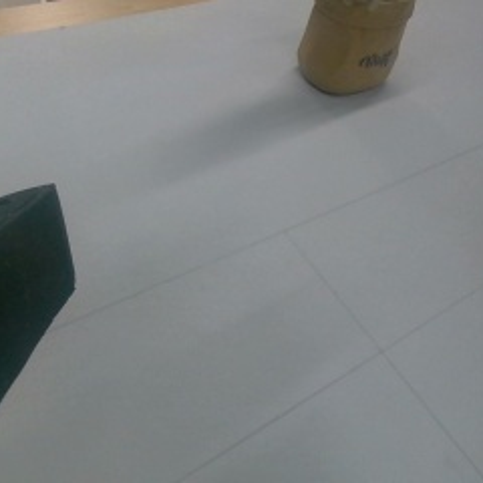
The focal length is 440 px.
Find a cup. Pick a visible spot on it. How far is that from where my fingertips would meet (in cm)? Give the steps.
Where the fingertips would meet: at (276, 222), depth ~ 10.8 cm
Cup: at (355, 45), depth ~ 33.8 cm
Forward = object depth - fingertip depth = 33.8 - 10.8 = 23.0 cm
Right of the fingertips ~ 7.1 cm
Down from the fingertips ~ -14.8 cm
Total distance = sqrt(forward**2 + right**2 + down**2) = sqrt(23.0**2 + 7.1**2 + (-14.8)**2) = 28.3 cm
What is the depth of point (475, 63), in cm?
43.7
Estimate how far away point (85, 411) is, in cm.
19.7
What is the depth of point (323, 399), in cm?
21.3
